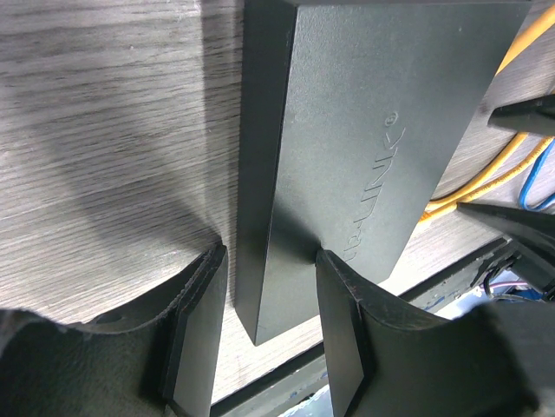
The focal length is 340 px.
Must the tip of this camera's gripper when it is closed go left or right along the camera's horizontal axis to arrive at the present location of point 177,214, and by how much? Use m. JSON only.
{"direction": "left", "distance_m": 0.034}

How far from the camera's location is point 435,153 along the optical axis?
0.480 ft

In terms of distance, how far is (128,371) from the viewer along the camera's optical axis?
0.175 feet

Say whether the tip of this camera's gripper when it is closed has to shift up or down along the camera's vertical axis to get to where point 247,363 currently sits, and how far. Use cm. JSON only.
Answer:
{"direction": "down", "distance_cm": 9.7}

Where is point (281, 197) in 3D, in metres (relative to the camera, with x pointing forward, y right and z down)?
(0.114, 0.001, -0.004)

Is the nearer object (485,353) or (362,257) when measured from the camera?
(485,353)

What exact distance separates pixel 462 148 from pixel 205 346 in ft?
0.654

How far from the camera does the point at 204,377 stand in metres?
0.100

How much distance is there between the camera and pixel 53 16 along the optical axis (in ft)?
0.238

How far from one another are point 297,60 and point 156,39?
1.43 inches

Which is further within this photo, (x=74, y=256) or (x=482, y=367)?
(x=74, y=256)

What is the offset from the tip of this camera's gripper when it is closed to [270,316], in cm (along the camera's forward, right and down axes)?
(1.5, -0.1, 3.3)

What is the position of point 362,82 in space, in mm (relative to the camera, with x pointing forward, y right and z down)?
(99, 25, -37)

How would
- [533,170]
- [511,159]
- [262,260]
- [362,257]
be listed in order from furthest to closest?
[533,170], [511,159], [362,257], [262,260]

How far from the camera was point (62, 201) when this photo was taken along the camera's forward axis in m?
0.099

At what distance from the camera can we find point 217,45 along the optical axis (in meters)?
0.095

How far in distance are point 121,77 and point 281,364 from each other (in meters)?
0.294

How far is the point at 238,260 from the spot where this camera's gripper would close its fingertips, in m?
0.020

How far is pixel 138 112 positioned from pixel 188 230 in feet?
0.175

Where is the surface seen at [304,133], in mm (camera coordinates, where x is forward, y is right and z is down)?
(100, 8, -23)

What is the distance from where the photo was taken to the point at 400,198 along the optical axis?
0.512ft

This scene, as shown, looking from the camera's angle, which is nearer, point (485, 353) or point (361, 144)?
point (485, 353)

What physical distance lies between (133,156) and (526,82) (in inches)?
9.08

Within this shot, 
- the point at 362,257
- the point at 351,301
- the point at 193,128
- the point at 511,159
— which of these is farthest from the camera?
the point at 511,159

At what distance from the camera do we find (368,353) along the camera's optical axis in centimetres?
6.7

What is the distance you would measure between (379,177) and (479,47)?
0.182 feet

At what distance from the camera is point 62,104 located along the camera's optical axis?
0.275ft
